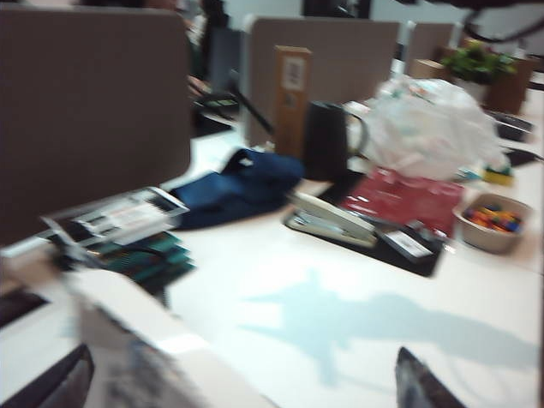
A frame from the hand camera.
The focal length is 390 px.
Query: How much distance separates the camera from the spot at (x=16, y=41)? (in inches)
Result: I'd say 20.2 in.
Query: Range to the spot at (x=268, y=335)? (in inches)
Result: It's roughly 19.5 in from the lens.
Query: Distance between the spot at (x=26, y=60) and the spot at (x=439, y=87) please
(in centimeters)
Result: roughly 86.4 cm
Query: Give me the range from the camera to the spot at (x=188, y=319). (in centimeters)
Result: The camera is 51.6 cm from the spot at (x=188, y=319).
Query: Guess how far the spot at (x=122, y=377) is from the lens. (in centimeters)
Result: It's 17.0 cm away.
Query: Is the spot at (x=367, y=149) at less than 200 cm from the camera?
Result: yep
